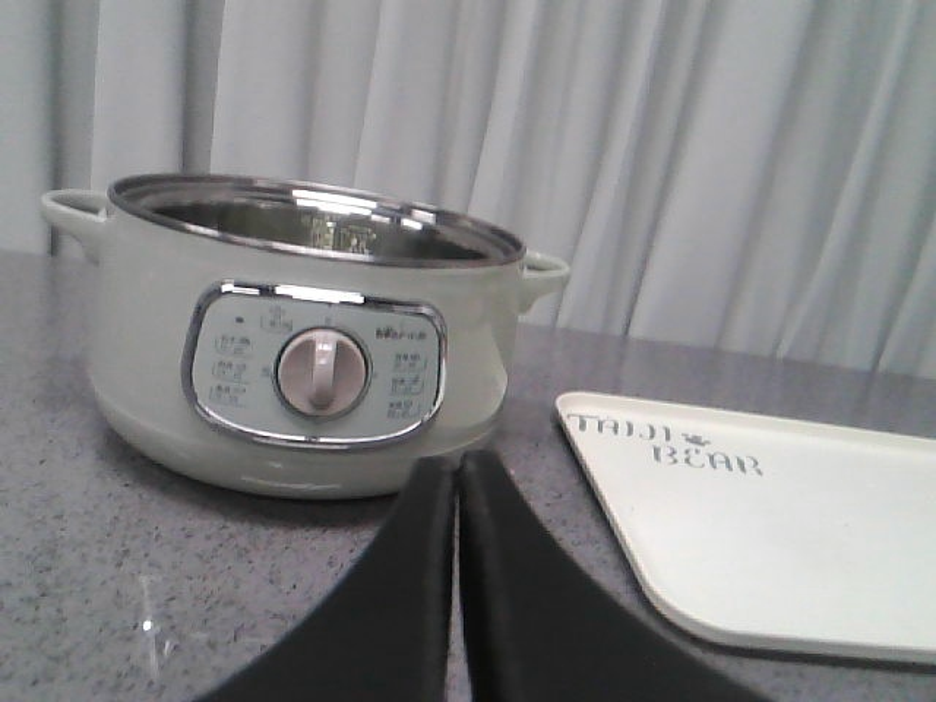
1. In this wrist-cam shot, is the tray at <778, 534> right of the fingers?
Yes
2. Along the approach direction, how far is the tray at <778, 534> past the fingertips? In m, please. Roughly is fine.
0.24
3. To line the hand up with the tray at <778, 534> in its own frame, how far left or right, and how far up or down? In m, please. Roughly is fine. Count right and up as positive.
[0.19, -0.19]
